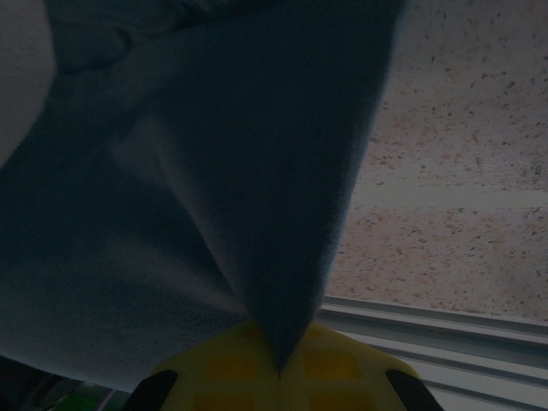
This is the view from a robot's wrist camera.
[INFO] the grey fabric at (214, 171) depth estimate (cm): 17.4
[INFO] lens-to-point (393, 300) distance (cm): 24.9
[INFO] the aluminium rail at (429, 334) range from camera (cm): 25.0
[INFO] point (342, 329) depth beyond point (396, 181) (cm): 8.3
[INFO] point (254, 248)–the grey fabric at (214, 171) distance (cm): 5.6
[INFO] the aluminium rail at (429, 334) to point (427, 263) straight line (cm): 6.6
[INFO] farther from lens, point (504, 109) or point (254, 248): point (504, 109)
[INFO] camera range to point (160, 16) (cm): 20.5
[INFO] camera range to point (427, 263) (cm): 22.2
